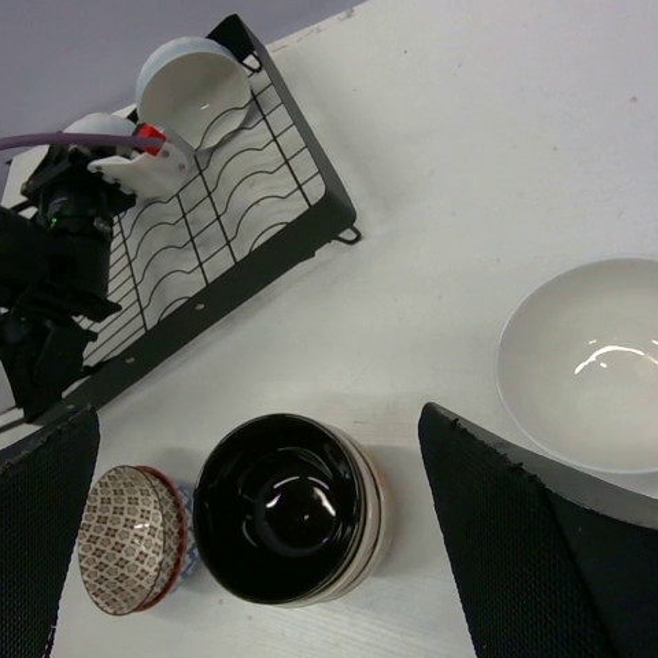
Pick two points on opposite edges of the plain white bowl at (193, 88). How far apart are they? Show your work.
True size ≈ 11.5 cm
Opposite edges: (145, 64), (245, 116)
Apparent size = √((245 − 145)² + (116 − 64)²) = 113 px
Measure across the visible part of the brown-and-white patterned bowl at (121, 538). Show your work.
True size ≈ 11.5 cm
Opposite edges: (122, 466), (122, 614)
Apparent size = 614 − 466 = 148 px
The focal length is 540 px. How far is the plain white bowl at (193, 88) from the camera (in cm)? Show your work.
Distance from the camera = focal length × true size / apparent size = 540 × 11.5 / 113 = 55.0 cm
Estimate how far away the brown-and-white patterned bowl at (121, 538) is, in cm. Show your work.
Distance from the camera = focal length × true size / apparent size = 540 × 11.5 / 148 = 42.0 cm
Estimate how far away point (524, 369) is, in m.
0.34
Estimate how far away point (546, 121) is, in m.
0.40
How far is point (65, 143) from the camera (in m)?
0.41
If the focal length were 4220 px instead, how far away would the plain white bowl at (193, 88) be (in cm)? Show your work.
Distance from the camera = focal length × true size / apparent size = 4220 × 11.5 / 113 = 429.5 cm
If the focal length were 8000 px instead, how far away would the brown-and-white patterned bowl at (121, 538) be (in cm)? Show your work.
Distance from the camera = focal length × true size / apparent size = 8000 × 11.5 / 148 = 621.6 cm
